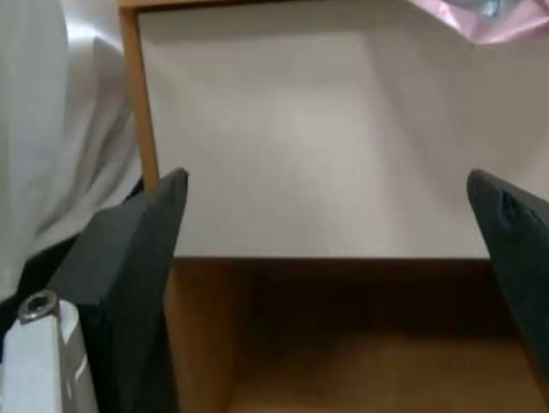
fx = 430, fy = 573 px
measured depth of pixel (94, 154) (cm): 37
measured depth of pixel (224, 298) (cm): 48
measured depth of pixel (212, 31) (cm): 29
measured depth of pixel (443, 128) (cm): 28
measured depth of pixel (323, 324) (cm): 60
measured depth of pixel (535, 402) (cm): 47
